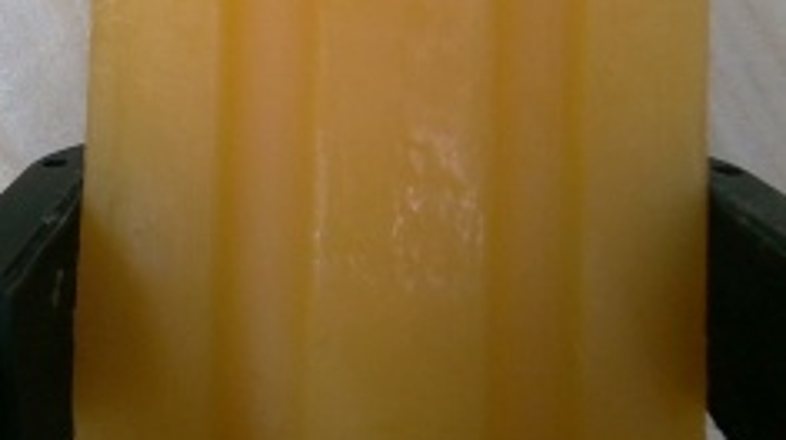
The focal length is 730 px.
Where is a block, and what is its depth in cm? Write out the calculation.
Pixel: (394, 168)
Endpoints: (88, 161), (707, 167)
Size in the image = sqrt((707 - 88)^2 + (167 - 161)^2) = 619 px
Actual size: about 6.2 cm
Distance from the camera = focal length * actual size / size in the image = 730 * 6.2 / 619 = 7.3 cm
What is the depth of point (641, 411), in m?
0.07
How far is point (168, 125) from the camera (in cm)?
7.0
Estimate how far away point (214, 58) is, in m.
0.07
